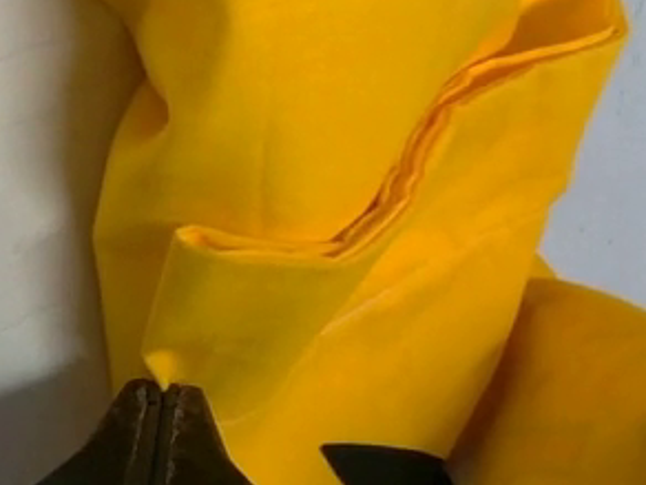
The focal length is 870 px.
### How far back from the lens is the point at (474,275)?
Depth: 21.9 centimetres.

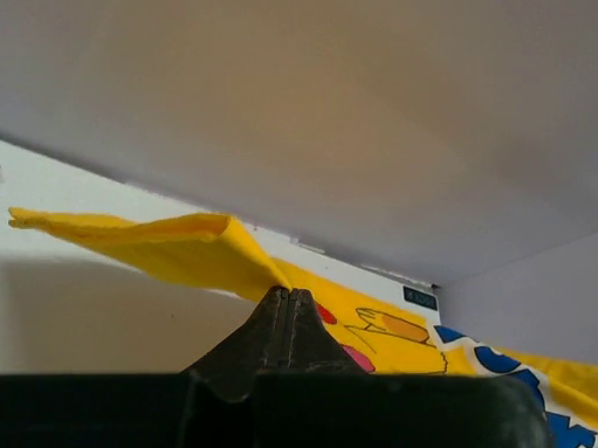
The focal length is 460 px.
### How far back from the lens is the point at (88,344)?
Depth: 51.3 centimetres.

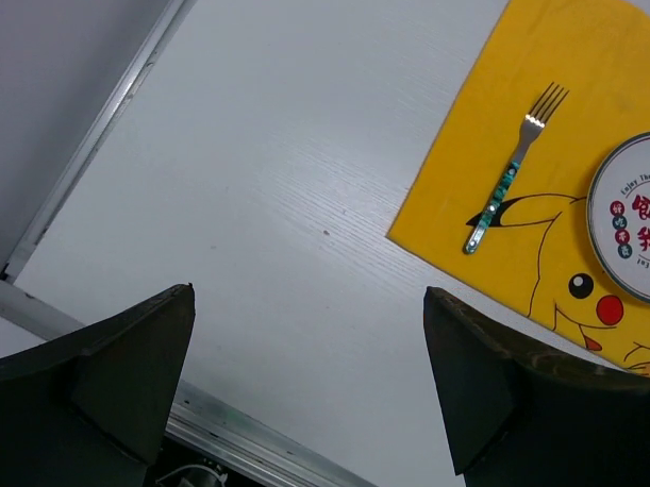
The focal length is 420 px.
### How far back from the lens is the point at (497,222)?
Depth: 46.6 centimetres.

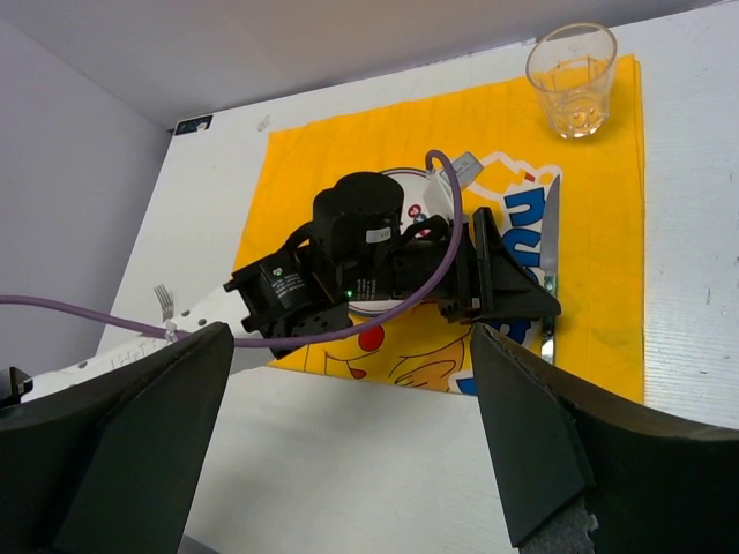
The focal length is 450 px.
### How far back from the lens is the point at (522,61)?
Depth: 57.5 centimetres.

